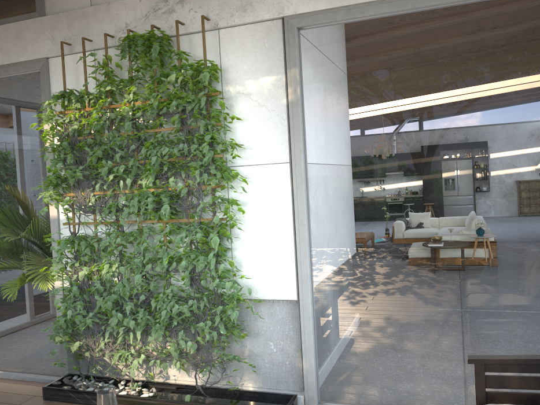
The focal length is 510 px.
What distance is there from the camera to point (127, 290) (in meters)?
3.74

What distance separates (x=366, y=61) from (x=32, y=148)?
2.79 meters

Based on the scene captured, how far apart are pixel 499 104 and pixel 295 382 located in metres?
2.27

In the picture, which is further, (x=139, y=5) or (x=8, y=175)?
(x=8, y=175)

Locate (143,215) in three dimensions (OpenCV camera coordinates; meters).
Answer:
(-0.92, 0.10, 3.75)

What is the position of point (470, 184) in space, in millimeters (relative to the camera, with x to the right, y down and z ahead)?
(1212, -110, 3112)

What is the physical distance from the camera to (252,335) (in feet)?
12.2

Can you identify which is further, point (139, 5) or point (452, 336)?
point (139, 5)

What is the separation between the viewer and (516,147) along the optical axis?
3.01 m

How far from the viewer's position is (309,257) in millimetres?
3456

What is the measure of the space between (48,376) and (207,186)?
2.27 metres

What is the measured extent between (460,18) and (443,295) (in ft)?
5.55

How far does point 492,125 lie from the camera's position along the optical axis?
10.0ft

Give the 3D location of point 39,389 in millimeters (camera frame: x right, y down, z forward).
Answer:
(-1852, 1502, 4127)

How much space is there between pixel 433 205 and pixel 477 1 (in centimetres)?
124

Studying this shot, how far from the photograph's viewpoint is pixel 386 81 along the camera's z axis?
324 centimetres

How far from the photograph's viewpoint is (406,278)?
327cm

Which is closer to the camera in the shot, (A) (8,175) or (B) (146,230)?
(B) (146,230)

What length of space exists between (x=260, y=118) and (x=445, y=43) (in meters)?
1.27

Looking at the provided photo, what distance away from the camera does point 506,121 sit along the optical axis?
3.02m

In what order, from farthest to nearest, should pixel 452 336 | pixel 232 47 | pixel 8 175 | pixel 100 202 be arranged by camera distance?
pixel 8 175 > pixel 100 202 > pixel 232 47 > pixel 452 336

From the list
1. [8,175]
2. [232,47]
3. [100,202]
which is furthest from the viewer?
[8,175]

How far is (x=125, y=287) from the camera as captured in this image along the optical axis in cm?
375
